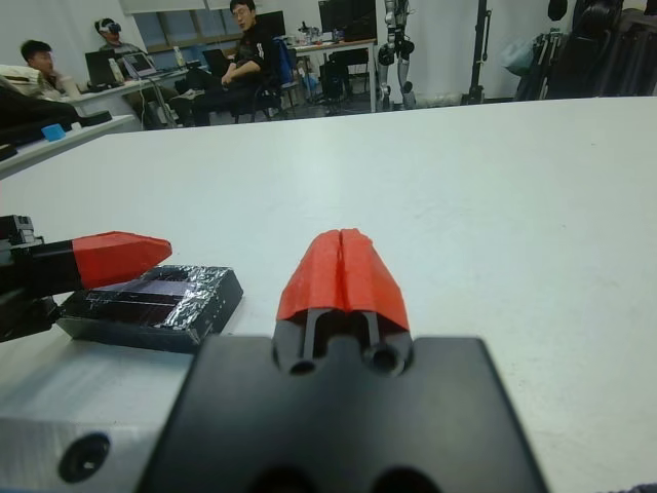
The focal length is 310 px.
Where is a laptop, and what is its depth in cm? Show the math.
Pixel: (101, 74)
Opposite edges: (100, 52), (102, 84)
Size in pixels = √((102 - 100)² + (84 - 52)²) = 32 px
True size ≈ 22.9 cm
Distance = focal length · true size / size in pixels = 310 · 22.9 / 32 = 221.8 cm
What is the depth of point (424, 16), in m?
2.52
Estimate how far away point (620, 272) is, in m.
0.20
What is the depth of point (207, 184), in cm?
42.4
